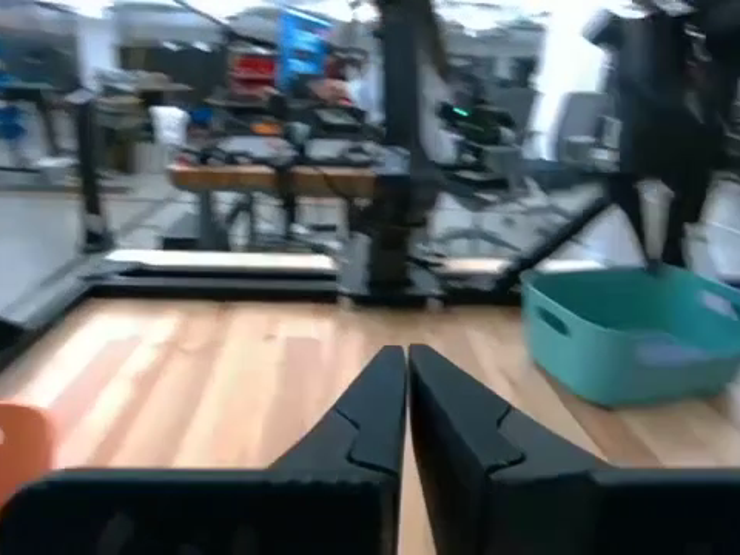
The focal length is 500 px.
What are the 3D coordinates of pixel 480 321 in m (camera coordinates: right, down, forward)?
(0.129, 0.052, 0.587)

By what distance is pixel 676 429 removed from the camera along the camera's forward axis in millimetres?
408

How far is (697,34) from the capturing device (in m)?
0.391

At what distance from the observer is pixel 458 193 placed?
10.802ft

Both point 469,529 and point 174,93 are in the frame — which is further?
point 174,93

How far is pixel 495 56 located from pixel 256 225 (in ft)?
9.887

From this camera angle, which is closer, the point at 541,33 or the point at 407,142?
the point at 407,142

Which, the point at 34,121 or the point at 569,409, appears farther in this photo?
the point at 34,121

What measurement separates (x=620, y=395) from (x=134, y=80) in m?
5.047

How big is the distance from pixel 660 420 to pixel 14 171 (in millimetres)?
5735

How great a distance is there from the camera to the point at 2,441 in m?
0.276

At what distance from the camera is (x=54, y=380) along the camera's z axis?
1.426 ft

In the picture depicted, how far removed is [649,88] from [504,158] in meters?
2.868

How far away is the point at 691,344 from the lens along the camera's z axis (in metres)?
0.533

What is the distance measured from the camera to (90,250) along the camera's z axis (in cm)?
328.7

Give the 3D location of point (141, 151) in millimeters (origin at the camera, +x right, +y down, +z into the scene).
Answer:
(-2169, -1189, 4690)

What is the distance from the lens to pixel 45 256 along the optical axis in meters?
3.195
